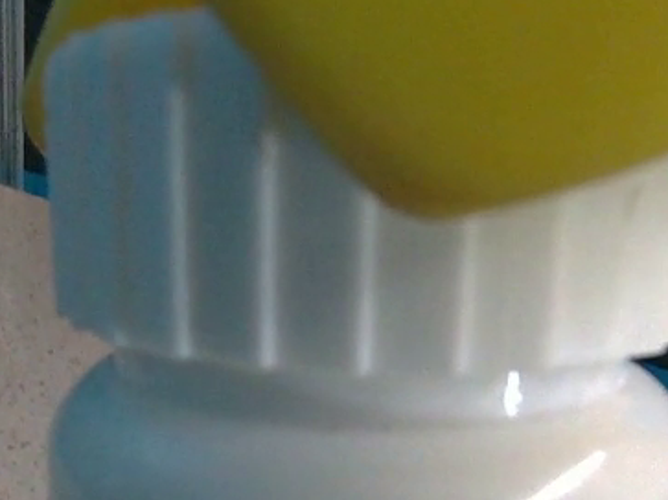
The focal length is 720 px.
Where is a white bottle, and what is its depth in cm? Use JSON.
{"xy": [372, 473], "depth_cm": 4.8}
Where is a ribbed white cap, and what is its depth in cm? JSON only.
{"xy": [216, 239], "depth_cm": 4.8}
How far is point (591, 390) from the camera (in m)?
0.055
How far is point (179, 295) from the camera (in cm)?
5.0
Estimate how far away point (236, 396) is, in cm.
5.1
